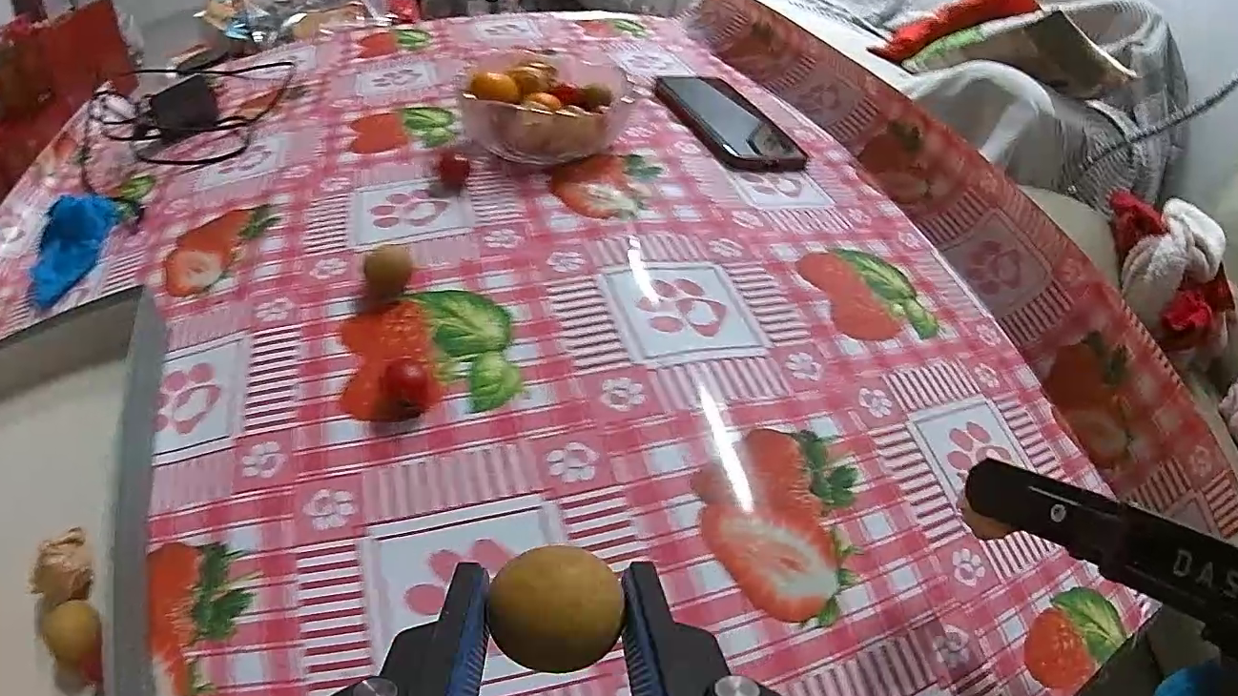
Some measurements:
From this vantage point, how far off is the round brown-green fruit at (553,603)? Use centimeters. Approximately 10.2 centimeters.
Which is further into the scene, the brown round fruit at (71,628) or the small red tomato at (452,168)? The small red tomato lies farther out.
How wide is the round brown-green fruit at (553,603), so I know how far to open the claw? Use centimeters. That'd be about 2.5 centimeters.
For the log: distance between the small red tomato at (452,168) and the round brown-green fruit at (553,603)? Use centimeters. I'd say 31.1 centimeters.
